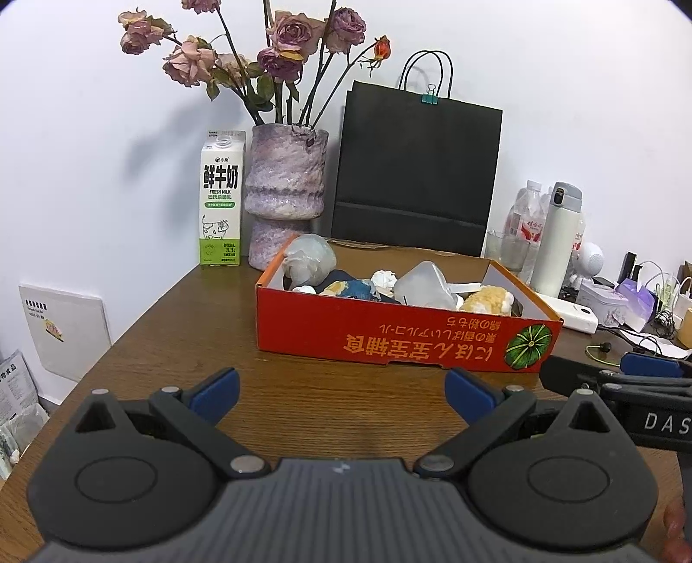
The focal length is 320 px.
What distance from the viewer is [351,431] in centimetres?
23.5

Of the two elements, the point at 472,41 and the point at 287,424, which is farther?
the point at 472,41

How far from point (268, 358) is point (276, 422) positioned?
0.088m

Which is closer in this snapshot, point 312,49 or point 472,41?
point 312,49

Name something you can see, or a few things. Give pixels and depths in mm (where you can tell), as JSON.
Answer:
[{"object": "red cardboard box", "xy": [389, 342], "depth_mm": 308}, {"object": "milk carton", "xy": [221, 204], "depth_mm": 499}, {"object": "clear plastic container", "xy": [425, 281]}, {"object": "black paper bag", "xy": [415, 169], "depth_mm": 479}, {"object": "yellow plush toy", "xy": [486, 300], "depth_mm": 333}]

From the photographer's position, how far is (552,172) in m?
0.569

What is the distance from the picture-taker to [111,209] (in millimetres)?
589

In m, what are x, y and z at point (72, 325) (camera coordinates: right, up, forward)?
(-0.788, -0.103, 0.691)

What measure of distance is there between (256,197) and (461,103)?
366mm

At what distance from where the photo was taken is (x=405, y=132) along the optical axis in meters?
0.461

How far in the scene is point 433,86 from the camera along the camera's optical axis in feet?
1.686

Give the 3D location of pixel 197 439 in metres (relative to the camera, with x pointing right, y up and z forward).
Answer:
(-0.035, -0.036, 0.066)

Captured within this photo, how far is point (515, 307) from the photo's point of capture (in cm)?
40.5

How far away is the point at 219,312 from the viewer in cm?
38.8

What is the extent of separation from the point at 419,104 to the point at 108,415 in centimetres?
54.0

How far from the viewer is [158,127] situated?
530mm

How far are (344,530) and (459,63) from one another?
0.699m

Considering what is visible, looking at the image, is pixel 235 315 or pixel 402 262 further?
pixel 402 262
